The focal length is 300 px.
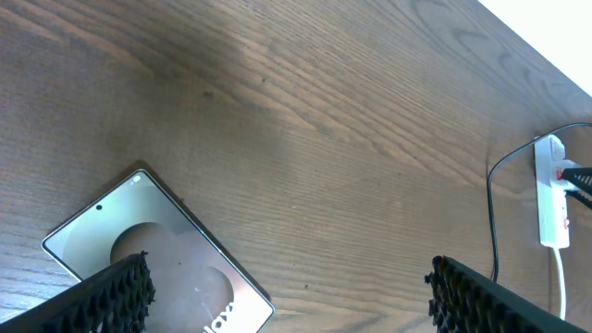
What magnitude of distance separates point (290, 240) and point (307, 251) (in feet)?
0.07

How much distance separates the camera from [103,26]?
0.23 metres

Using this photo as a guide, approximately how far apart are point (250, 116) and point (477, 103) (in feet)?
1.33

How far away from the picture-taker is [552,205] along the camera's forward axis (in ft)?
1.74

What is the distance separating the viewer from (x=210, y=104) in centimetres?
26.7

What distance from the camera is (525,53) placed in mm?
619

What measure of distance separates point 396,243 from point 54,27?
37.9cm

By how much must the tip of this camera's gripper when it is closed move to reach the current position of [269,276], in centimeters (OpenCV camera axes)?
(-2.5, 6.5, 17.7)

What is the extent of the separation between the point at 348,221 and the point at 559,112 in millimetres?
649

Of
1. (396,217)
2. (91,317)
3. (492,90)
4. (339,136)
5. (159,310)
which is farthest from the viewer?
(492,90)

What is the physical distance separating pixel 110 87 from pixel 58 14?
0.202 ft

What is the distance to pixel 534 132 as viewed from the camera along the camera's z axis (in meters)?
0.58

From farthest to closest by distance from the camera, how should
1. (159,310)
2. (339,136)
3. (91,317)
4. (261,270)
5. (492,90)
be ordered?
(492,90) → (339,136) → (261,270) → (159,310) → (91,317)

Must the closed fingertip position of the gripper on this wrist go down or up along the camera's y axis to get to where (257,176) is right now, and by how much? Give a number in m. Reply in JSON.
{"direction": "up", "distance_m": 0.025}

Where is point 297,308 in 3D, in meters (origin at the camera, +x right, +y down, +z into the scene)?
(-0.001, 0.133, 0.281)

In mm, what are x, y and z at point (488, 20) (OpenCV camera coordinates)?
(357, -275, 557)

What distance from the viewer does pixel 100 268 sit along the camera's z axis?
0.21 m

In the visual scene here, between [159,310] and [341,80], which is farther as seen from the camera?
[341,80]

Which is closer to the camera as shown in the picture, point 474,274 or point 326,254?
point 474,274

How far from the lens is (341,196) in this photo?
0.33 metres

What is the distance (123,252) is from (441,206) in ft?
1.23

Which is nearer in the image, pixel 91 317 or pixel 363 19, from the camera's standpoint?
pixel 91 317

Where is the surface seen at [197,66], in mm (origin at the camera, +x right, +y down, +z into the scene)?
(-90, -90, 266)

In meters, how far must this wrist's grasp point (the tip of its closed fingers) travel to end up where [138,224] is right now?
0.17

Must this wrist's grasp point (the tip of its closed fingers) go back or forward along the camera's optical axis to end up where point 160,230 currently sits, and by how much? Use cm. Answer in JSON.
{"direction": "forward", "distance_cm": 13.5}

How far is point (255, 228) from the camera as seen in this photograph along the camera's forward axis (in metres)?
0.27

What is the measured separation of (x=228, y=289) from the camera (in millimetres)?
248
